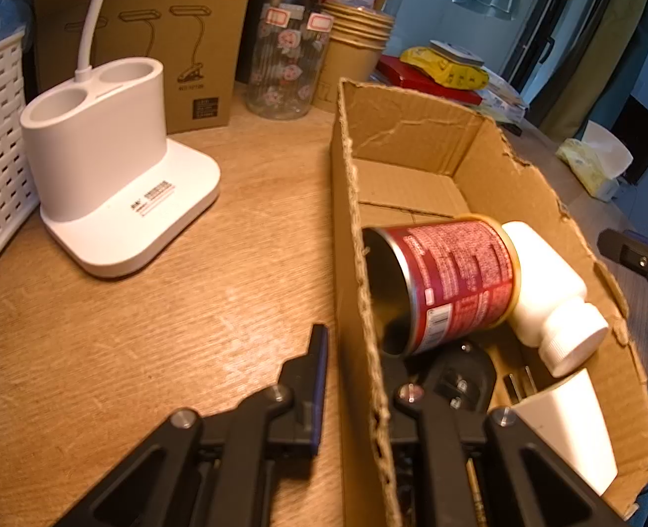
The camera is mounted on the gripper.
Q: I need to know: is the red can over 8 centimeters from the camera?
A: Yes
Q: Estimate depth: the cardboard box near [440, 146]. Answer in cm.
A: 22.1 centimeters
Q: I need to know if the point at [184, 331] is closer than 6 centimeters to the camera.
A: No
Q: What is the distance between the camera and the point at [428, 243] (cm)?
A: 10.4 centimeters
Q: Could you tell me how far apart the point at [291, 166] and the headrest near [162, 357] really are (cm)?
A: I can't tell, because I don't see any headrest.
